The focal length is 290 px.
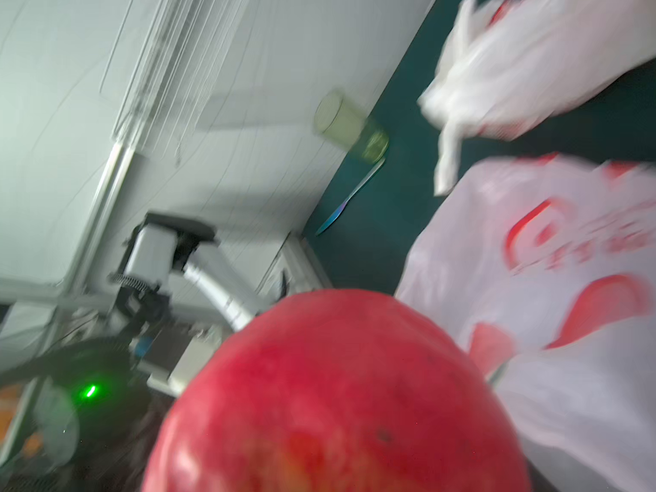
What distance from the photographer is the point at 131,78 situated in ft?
1.59

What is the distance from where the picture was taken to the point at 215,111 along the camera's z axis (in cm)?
55.4

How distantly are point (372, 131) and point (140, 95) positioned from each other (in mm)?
398

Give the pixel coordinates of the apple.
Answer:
[334,400]

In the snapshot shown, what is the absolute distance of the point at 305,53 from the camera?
55.9cm

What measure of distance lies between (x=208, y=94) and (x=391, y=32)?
0.39 m

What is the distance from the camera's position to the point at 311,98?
60.7 centimetres

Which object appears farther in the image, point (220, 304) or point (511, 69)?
point (220, 304)

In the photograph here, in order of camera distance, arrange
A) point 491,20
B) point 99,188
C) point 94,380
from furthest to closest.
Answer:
point 99,188
point 491,20
point 94,380

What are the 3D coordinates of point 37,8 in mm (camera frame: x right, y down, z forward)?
(-410, -313, 411)

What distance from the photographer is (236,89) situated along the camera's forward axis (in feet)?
1.79

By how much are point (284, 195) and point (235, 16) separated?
335 mm

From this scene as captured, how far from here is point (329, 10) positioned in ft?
1.75

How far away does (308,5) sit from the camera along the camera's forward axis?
0.52 m

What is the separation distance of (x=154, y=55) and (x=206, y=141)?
0.500ft

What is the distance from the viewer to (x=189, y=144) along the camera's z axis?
1.860ft

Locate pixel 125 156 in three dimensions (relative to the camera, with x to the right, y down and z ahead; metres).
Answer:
(-0.365, -0.151, 0.527)

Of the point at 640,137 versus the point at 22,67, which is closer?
the point at 640,137
